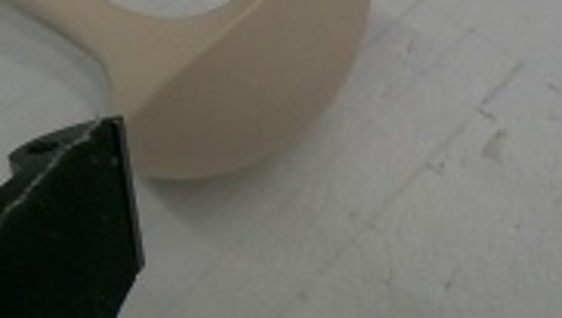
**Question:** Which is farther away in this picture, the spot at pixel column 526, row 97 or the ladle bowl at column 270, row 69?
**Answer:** The spot at pixel column 526, row 97.

